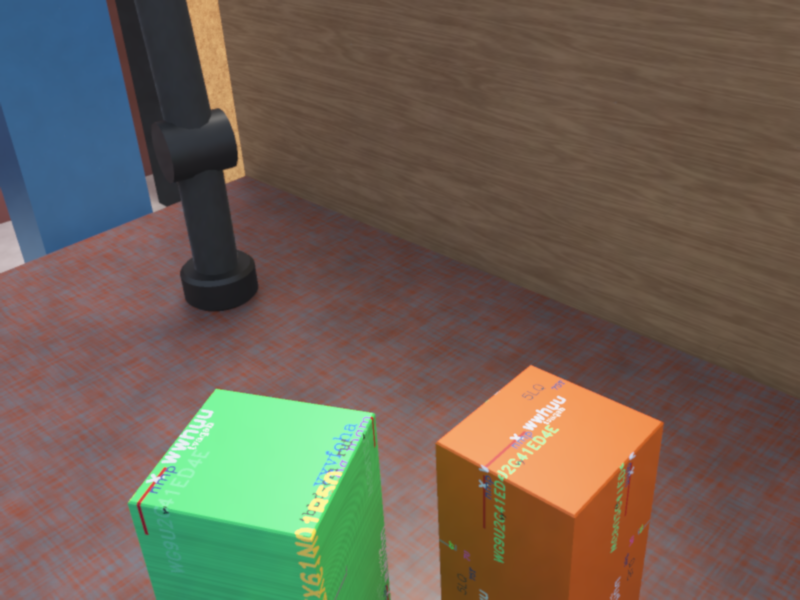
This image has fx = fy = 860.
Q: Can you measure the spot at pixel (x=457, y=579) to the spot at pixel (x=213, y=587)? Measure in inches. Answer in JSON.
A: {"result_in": 4.8}
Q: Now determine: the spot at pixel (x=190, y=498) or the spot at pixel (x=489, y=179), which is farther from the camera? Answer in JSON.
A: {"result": "spot at pixel (x=489, y=179)"}
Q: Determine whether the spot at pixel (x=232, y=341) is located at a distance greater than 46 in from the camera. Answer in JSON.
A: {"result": false}
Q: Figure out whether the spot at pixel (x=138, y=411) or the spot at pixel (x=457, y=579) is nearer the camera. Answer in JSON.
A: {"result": "spot at pixel (x=457, y=579)"}
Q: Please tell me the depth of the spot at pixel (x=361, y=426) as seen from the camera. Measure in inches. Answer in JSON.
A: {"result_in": 14.1}
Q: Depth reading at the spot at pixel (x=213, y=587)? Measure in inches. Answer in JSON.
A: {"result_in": 13.4}
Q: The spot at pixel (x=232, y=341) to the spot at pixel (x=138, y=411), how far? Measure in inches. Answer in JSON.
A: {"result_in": 4.6}
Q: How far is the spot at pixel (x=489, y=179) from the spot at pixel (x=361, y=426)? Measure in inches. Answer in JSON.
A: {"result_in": 20.6}
